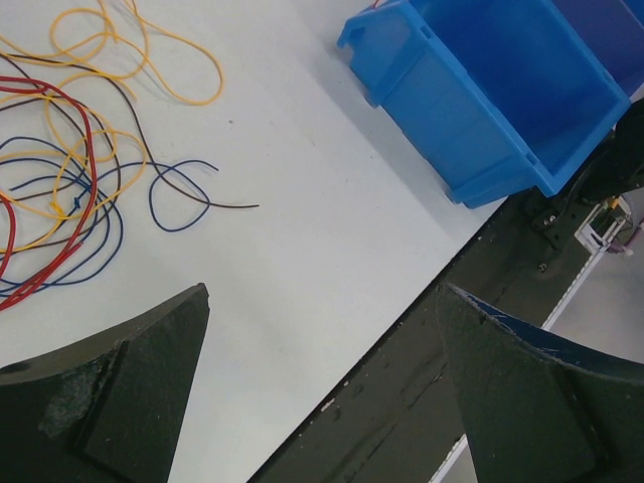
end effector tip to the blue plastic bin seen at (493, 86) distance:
42cm
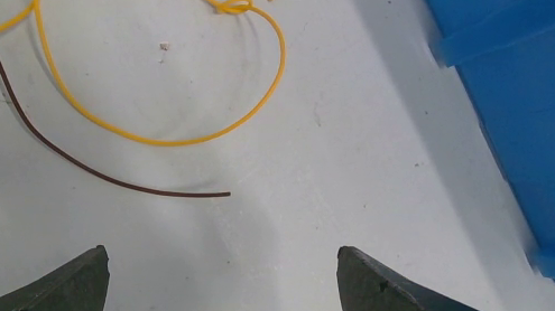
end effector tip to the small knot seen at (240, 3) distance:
13cm
